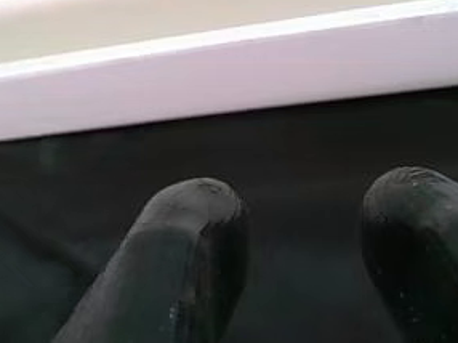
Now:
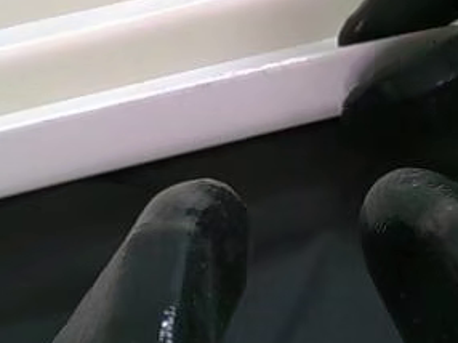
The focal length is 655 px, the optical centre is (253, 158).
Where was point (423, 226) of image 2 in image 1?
on the gripper
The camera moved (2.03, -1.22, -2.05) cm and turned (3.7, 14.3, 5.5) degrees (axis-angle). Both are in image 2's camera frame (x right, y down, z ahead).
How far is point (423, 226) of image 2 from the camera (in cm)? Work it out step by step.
Same point in image 1: it moves with the camera, so can't triangulate
Estimated depth ≈ 7.8 cm
